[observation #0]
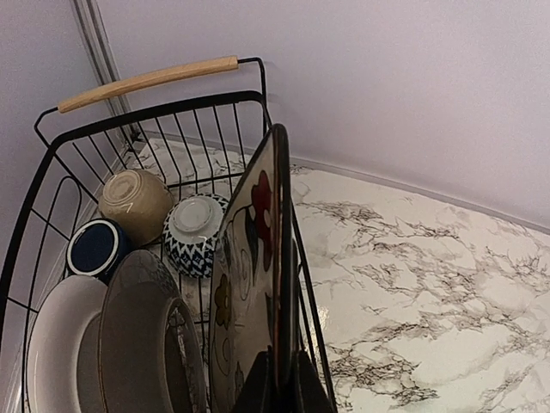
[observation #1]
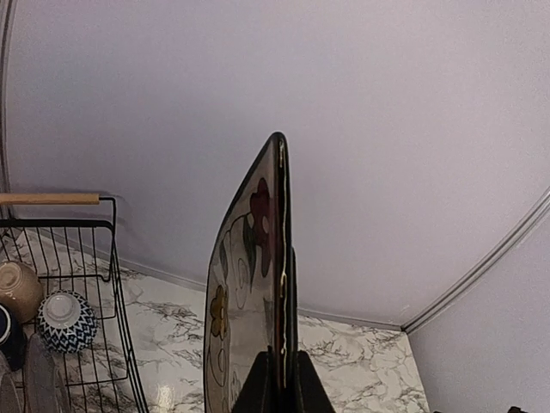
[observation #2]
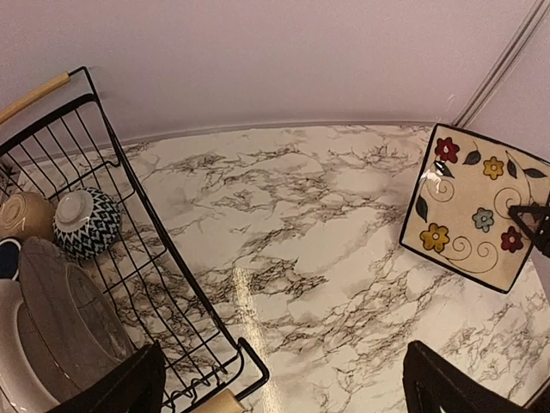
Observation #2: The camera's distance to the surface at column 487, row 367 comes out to 38 centimetres.
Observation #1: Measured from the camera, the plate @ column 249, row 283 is 11 centimetres away.
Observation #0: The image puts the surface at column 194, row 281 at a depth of 36 centimetres.
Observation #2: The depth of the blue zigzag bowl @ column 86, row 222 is 34 centimetres.
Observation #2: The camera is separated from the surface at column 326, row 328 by 39 centimetres.
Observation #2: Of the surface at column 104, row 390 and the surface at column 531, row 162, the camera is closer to the surface at column 104, row 390.
